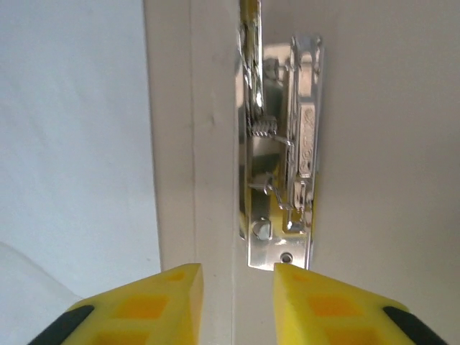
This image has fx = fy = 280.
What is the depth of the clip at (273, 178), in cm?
12.7
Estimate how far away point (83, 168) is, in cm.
14.0
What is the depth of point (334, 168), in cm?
12.4
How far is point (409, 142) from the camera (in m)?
0.118
